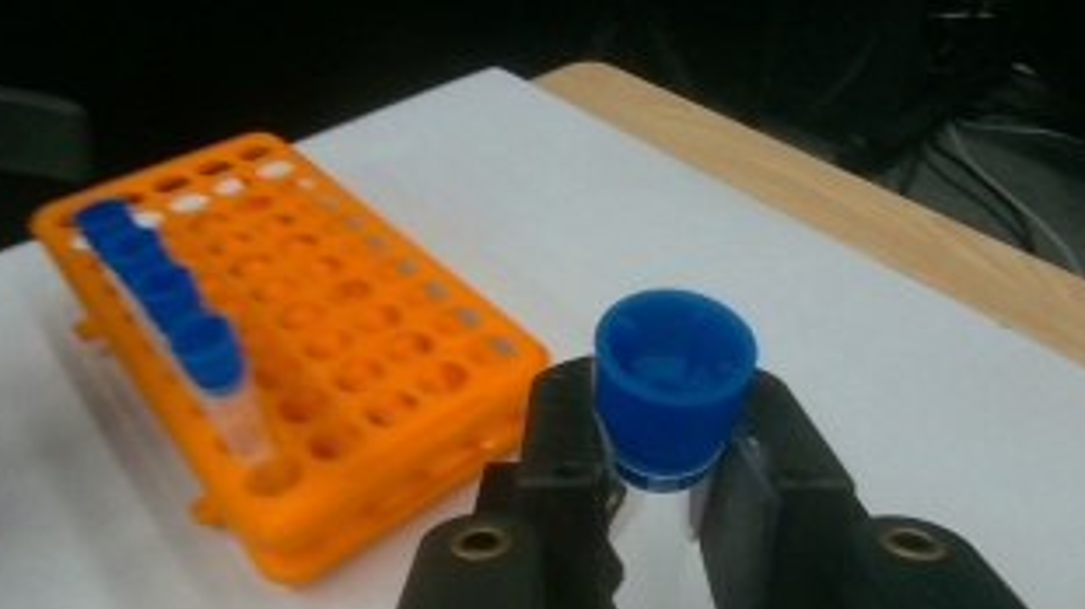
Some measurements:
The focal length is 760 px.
Q: If I'm setting the orange rack seen at (393, 365) down, will it need more room than the blue cap seen at (677, 348)?
A: yes
Q: If a label said the orange rack seen at (393, 365) is shorter than the blue cap seen at (677, 348), would the label be inaccurate?
A: yes
